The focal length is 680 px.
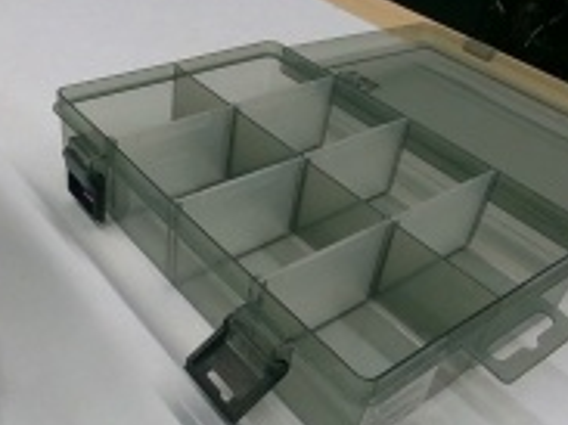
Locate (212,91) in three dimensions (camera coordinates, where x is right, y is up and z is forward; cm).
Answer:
(-3.7, 6.2, 34.5)

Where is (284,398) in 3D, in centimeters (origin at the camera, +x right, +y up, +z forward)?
(0.0, -6.2, 22.5)

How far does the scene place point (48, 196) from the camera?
0.30 m

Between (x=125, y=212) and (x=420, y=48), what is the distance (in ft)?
0.94

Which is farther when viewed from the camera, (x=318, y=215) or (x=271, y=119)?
(x=271, y=119)

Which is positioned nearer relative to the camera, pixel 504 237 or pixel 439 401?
pixel 439 401

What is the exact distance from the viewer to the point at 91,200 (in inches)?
11.06

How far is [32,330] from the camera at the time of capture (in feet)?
0.78

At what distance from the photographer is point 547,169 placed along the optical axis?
0.37m

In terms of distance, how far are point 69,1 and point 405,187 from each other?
0.981 ft

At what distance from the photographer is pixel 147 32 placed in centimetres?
45.7

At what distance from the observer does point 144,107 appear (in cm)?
32.7

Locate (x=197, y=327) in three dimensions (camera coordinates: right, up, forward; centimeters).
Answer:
(-3.3, -4.3, 25.0)

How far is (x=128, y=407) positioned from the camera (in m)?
0.22

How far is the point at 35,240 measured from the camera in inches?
10.85

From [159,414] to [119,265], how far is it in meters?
0.07

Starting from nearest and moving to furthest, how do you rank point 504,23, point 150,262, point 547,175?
point 150,262 < point 547,175 < point 504,23

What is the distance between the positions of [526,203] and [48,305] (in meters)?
0.19

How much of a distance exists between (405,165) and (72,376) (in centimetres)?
18.1

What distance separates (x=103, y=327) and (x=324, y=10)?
1.182ft

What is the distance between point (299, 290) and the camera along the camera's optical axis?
0.23 m

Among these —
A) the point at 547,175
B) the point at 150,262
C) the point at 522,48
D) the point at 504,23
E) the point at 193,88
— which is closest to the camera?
the point at 150,262

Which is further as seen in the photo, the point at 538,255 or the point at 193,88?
the point at 193,88
